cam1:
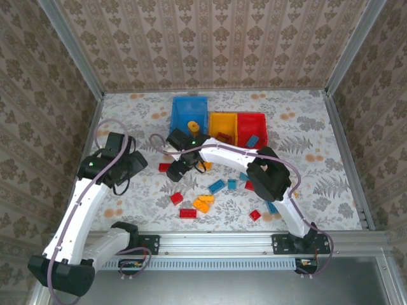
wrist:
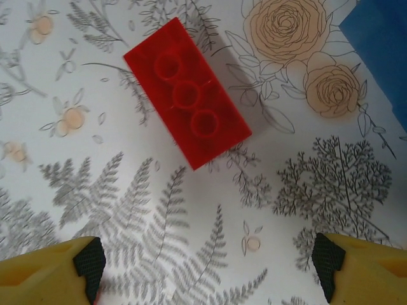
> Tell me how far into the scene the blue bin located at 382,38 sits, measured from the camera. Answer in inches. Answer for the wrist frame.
3 inches
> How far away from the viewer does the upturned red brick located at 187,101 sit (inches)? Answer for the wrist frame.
5 inches
